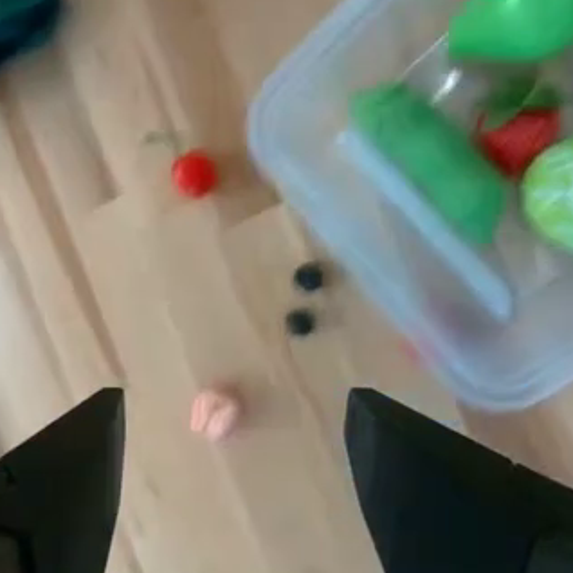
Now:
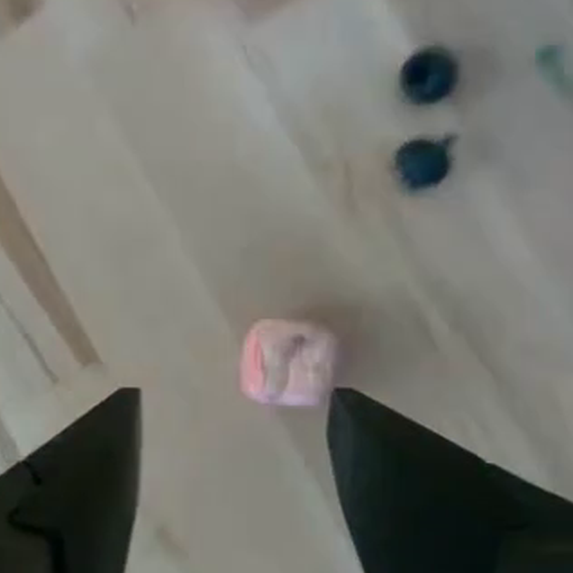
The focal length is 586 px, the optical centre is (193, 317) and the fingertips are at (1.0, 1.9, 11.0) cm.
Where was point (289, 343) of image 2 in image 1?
[212, 405]
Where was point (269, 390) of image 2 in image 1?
[199, 428]
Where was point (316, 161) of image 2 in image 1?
[249, 309]
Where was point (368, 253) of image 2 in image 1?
[271, 363]
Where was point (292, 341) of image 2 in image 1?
[214, 405]
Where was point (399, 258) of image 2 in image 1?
[286, 368]
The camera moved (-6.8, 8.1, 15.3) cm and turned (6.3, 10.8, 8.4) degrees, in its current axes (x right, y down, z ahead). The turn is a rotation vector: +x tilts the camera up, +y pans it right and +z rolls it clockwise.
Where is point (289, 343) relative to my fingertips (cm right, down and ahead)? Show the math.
Match in image 1: (212, 405)
Lens distortion: small
With the camera's turn undone = (212, 405) rotated by (-6.3, -10.8, -8.4) degrees = (118, 478)
Shift in x = 118 − 289 = -171 px
Pixels from centre = 118 − 193 = -75 px
Depth = (focal length × move right − pixels from centre × move ahead) ÷ shift = (586 × (-6.8) − (-75) × 15.3) ÷ (-171) = (-3984.8 − (-1147.5)) ÷ (-171) = -2837.3 ÷ (-171) = 16.6 cm
Right of the camera = (x − centre x) × depth ÷ focal length = (289 − 193) × 16.6 ÷ 586 = 2.7 cm
Down from the camera = (y − centre y) × depth ÷ focal length = (343 − 317) × 16.6 ÷ 586 = 0.7 cm
Offset = (right, down, depth) − fingertips = (2.7, 0.7, 16.6) − (1.0, 1.9, 11.0) = (1.7, -1.2, 5.6) cm
If I closed now, would that point be between the fingertips? no
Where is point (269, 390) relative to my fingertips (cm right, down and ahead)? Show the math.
Match in image 1: (199, 428)
Lens distortion: small
With the camera's turn undone = (199, 428) rotated by (-6.3, -10.8, -8.4) degrees = (108, 505)
Shift in x = 108 − 269 = -161 px
Pixels from centre = 108 − 193 = -85 px
Depth = (focal length × move right − pixels from centre × move ahead) ÷ shift = (586 × (-6.8) − (-85) × 15.3) ÷ (-161) = (-3984.8 − (-1300.5)) ÷ (-161) = -2684.3 ÷ (-161) = 16.7 cm
Right of the camera = (x − centre x) × depth ÷ focal length = (269 − 193) × 16.7 ÷ 586 = 2.2 cm
Down from the camera = (y − centre y) × depth ÷ focal length = (390 − 317) × 16.7 ÷ 586 = 2.1 cm
Offset = (right, down, depth) − fingertips = (2.2, 2.1, 16.7) − (1.0, 1.9, 11.0) = (1.2, 0.2, 5.7) cm
If I closed now, would that point be between the fingertips? no
